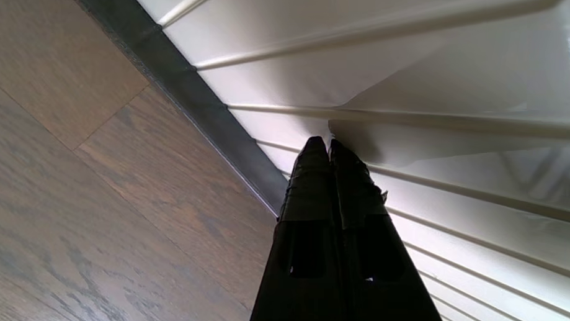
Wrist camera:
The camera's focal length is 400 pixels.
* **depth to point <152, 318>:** 468 millimeters
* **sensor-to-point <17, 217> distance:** 388 millimeters
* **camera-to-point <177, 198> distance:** 462 millimeters
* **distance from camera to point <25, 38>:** 373 millimeters
